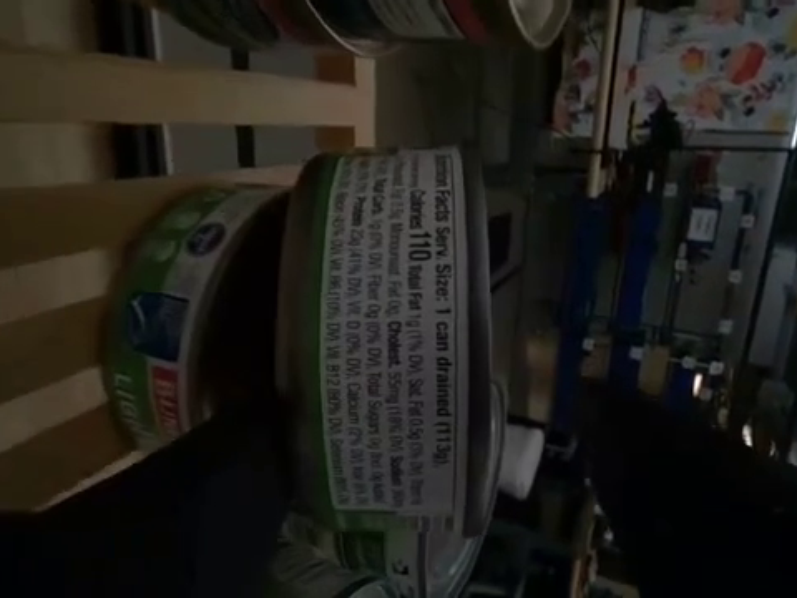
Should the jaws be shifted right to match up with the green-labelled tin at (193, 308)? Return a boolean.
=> False
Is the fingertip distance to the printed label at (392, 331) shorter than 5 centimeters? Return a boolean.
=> True
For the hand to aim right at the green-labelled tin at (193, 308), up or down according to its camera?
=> Up
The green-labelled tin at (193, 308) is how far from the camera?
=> 11.6 centimeters
